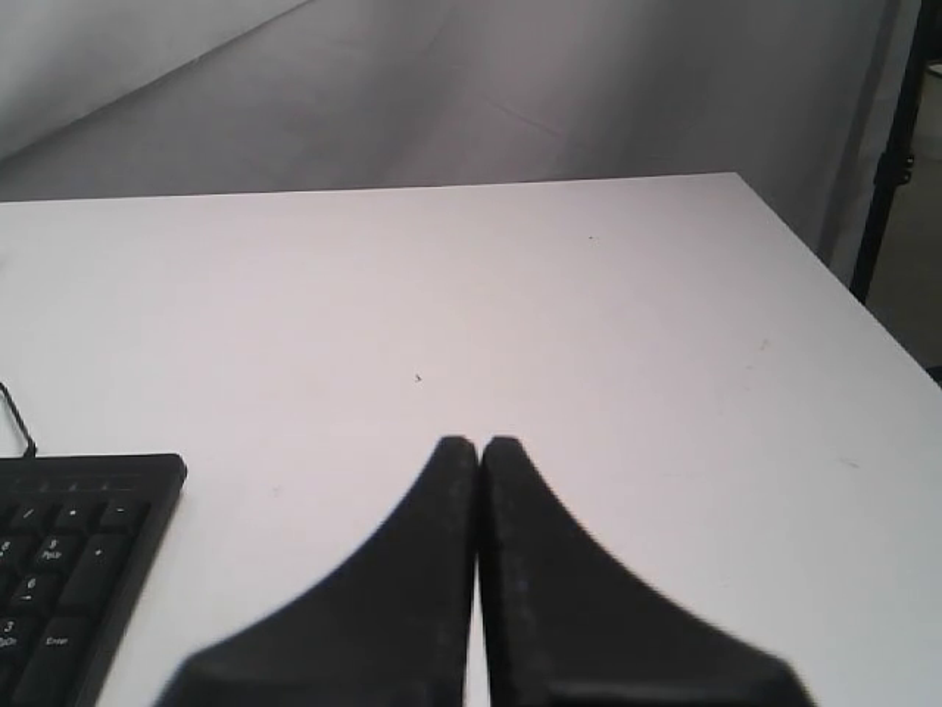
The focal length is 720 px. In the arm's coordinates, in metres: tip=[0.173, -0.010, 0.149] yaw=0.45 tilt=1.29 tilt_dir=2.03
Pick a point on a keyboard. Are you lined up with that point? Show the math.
Keyboard: at (66, 567)
Where the gripper would land if it went straight down: below the image
Offset right in the image ≈ -0.171 m
Offset up in the image ≈ 0.108 m
Image right, in the arm's axes = (cos(yaw), sin(yaw)) = (cos(0.45), sin(0.45)) = (0.900, 0.435)
Image up, in the arm's axes = (-sin(yaw), cos(yaw)) = (-0.435, 0.900)
Move = offset right · image right + offset up · image up = -0.171 · (0.900, 0.435) + 0.108 · (-0.435, 0.900) = (-0.201, 0.023) m
Target = tip + move = (0.173, -0.010) + (-0.201, 0.023) = (-0.028, 0.013) m
Length of the move = √((-0.201)² + 0.023²) = 0.202 m
Lined up (within 0.02 m)? 0.202 ≥ 0.02, so no
